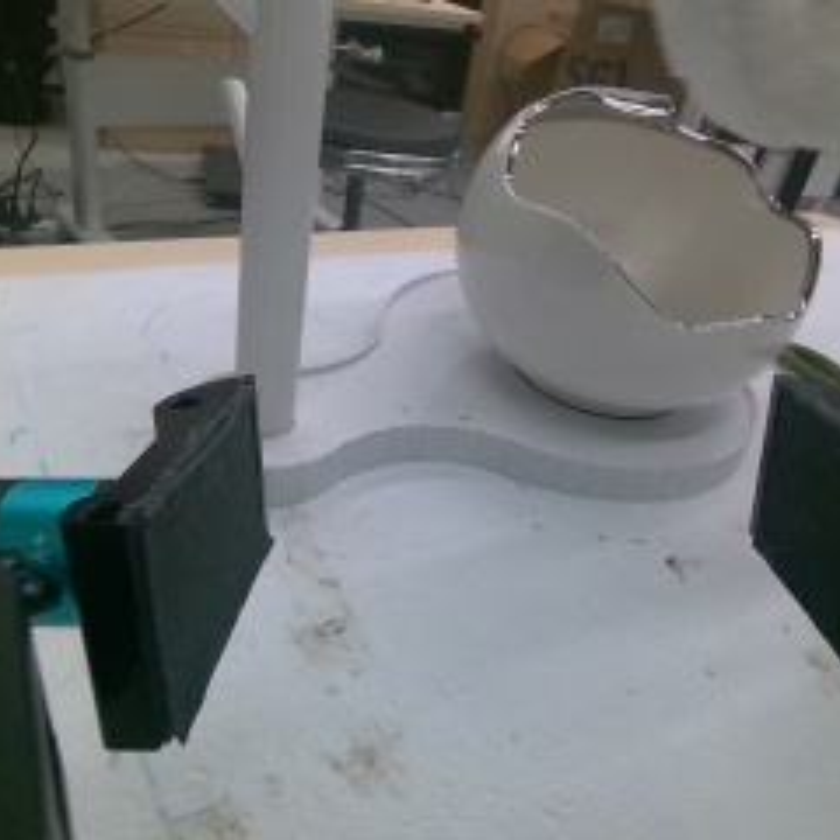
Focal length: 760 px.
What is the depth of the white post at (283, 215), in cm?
20.4
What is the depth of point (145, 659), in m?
0.074
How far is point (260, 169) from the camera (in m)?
0.207
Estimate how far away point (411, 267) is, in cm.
40.9
